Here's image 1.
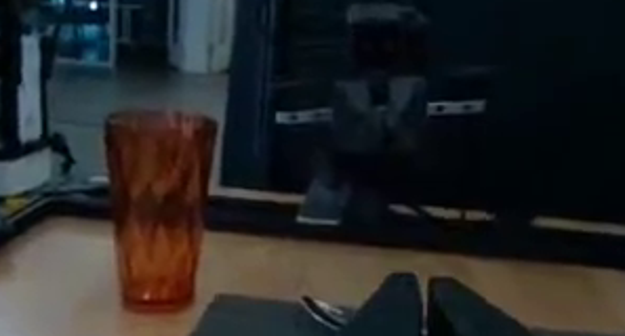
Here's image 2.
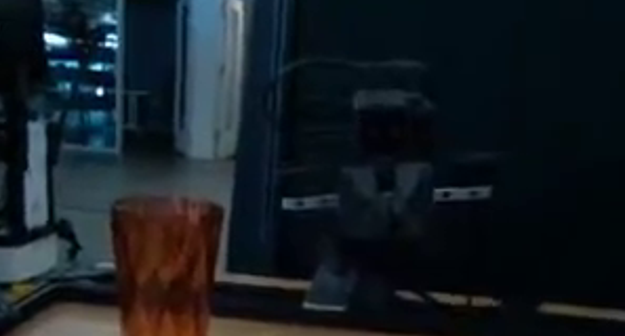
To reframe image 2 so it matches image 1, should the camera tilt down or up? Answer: Down
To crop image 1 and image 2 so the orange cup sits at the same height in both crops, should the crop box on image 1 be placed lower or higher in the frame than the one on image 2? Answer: Higher
